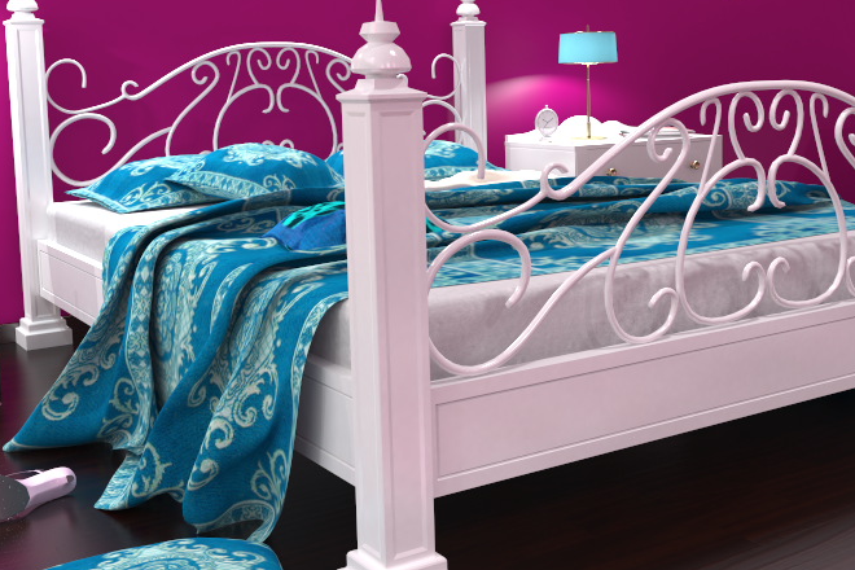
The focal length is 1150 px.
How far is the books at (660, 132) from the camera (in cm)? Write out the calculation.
Edges: (621, 132), (680, 132)
Actual span ≈ 23.6 cm
Span in the image = 680 - 621 = 59 px
Depth = focal length * actual span / span in the image = 1150 * 23.6 / 59 = 460.0 cm
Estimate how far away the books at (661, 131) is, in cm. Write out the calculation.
Edges: (619, 132), (696, 130)
Actual span ≈ 30.5 cm
Span in the image = sqrt((696 - 619)^2 + (132 - 130)^2) = 77 px
Depth = focal length * actual span / span in the image = 1150 * 30.5 / 77 = 455.5 cm
